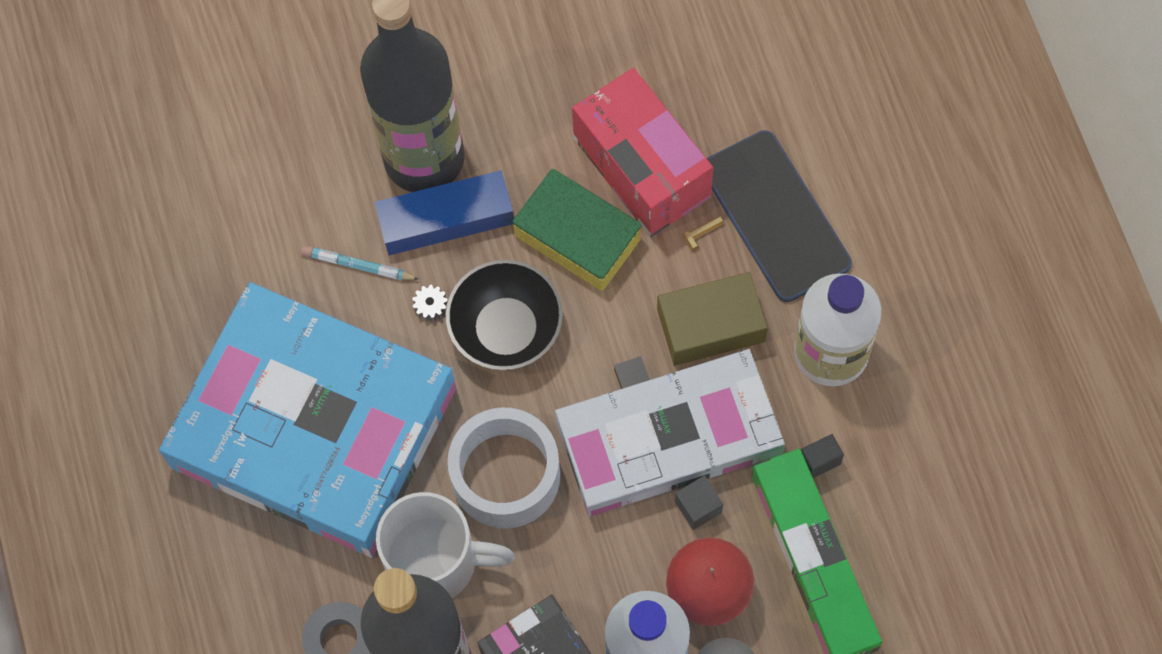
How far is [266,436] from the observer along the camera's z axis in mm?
1951

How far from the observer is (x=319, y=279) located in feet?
6.763

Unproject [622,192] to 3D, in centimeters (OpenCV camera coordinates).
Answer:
(3.7, -12.3, 205.9)

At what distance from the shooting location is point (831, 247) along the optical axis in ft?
6.731

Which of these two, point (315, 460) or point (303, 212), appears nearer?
point (315, 460)

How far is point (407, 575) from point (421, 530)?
31.8cm

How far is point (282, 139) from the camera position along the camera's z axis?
6.921ft

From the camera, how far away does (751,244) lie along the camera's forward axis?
6.740 feet

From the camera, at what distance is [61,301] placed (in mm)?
2060

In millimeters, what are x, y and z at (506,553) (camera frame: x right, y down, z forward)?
(-63, 192, 1910)

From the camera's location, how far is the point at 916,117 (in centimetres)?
210.2

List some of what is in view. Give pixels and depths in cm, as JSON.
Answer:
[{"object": "block", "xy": [631, 373], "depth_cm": 200.8}]

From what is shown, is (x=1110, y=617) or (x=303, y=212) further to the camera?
(x=303, y=212)

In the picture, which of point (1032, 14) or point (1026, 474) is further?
point (1032, 14)

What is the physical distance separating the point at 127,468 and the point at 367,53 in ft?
1.413

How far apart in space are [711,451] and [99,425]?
54.8 cm

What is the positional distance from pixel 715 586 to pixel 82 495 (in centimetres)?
56.8

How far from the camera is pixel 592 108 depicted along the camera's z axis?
2.035m
